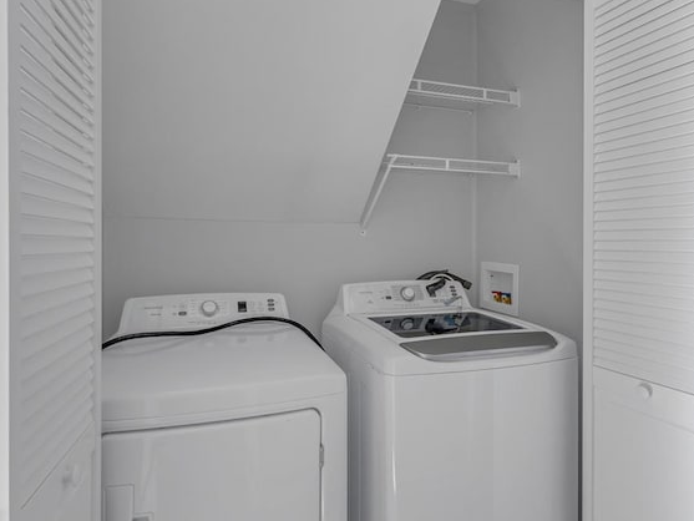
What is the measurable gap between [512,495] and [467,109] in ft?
6.03

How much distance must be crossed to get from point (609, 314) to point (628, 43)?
0.75 m

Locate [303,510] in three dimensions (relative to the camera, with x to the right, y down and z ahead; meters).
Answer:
(-0.12, 0.71, 1.33)

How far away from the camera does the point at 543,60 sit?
2036 mm

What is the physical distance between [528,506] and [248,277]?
1.45m

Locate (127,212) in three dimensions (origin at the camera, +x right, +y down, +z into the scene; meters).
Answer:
(-0.95, -0.21, 2.03)

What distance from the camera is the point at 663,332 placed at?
1198mm

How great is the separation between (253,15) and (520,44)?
4.25ft

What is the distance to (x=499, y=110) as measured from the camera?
7.66 feet

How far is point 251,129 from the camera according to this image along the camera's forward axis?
1.86 meters

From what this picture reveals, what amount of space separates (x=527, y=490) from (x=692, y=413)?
63cm

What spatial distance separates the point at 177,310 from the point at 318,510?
0.98 meters

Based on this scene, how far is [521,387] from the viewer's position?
154 cm

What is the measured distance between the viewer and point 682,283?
1146mm

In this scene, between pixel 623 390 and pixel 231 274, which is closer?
pixel 623 390

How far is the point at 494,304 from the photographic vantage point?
242cm

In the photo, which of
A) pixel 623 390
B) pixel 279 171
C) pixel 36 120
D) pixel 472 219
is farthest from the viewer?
pixel 472 219

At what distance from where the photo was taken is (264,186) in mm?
2080

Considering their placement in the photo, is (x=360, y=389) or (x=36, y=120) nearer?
(x=36, y=120)

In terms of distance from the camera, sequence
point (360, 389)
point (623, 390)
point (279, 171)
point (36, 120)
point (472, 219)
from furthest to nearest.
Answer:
point (472, 219)
point (279, 171)
point (360, 389)
point (623, 390)
point (36, 120)

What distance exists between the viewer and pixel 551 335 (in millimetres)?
1683

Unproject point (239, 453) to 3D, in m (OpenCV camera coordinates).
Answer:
(-0.29, 0.52, 1.26)

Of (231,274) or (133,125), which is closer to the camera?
(133,125)
